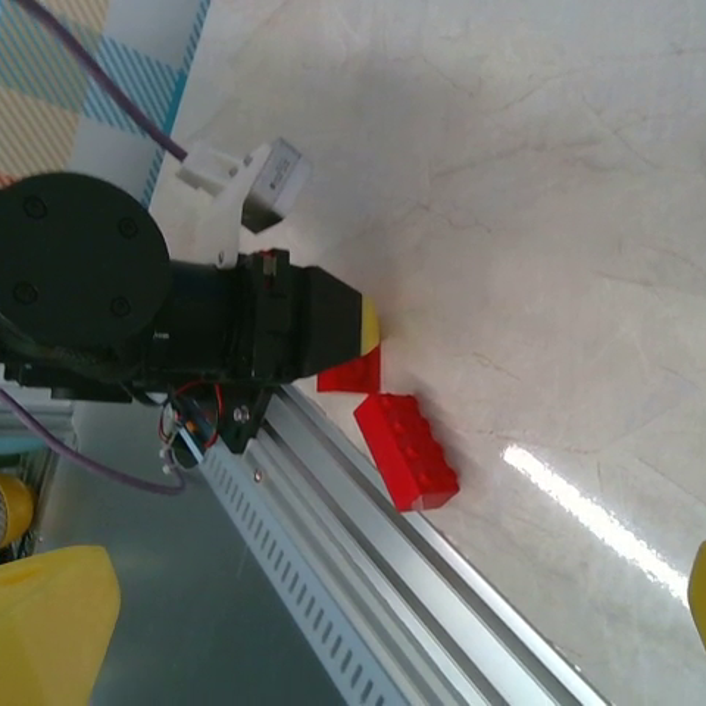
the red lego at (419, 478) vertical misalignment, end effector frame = 110 millimeters down.
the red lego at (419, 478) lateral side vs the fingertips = Right.
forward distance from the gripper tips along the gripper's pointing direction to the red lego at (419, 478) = 164 millimeters.
